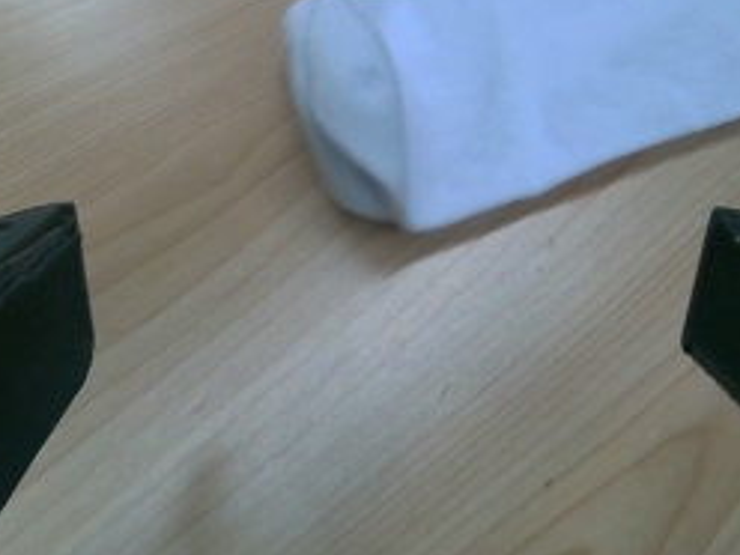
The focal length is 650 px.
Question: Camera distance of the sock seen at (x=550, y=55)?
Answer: 7.3 in.

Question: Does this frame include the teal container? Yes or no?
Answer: No.

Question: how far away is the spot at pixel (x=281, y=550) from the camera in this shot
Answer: 5.1 in.

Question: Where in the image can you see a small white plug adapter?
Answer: Not in view.

